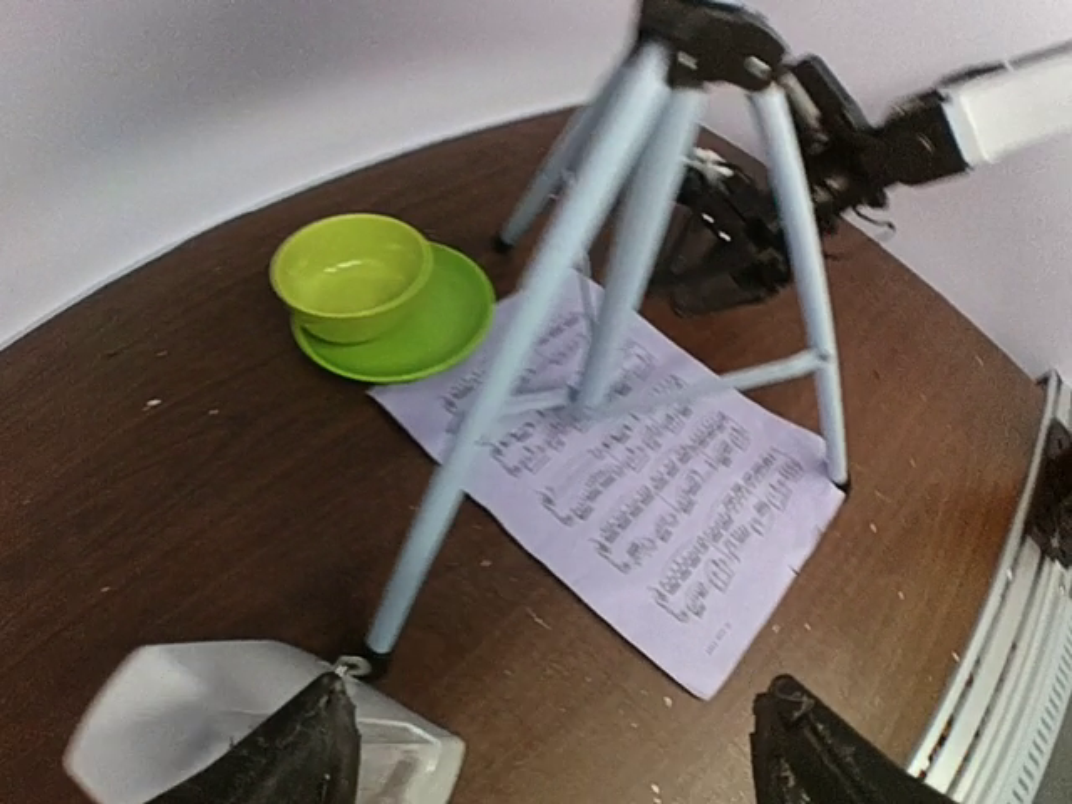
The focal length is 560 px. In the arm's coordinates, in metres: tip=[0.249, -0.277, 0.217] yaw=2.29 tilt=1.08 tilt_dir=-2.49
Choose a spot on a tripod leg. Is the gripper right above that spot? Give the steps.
Tripod leg: at (627, 124)
Going straight down, the gripper lands at: (503, 759)
Gap right in the image: about 0.018 m
Gap up in the image: about 0.160 m
Image right, in the arm's axes = (cos(yaw), sin(yaw)) = (cos(2.29), sin(2.29)) = (-0.659, 0.752)
Image up, in the arm's axes = (-sin(yaw), cos(yaw)) = (-0.752, -0.659)
Move = gap right * image right + gap up * image up = 0.018 * (-0.659, 0.752) + 0.160 * (-0.752, -0.659) = (-0.132, -0.092) m
New position = tip + move = (0.249, -0.277) + (-0.132, -0.092) = (0.117, -0.369) m
Distance to move = sqrt((-0.132)^2 + (-0.092)^2) = 0.161 m
Lined up (within 0.02 m)? 0.161 >= 0.02, so no
